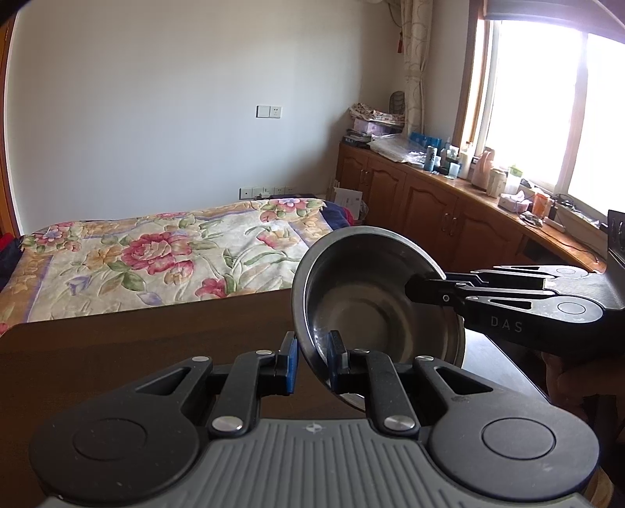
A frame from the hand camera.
Query: Where in the image do you see a dark brown wooden tabletop, and how far from the camera (in m)?
Result: (136, 344), 0.28 metres
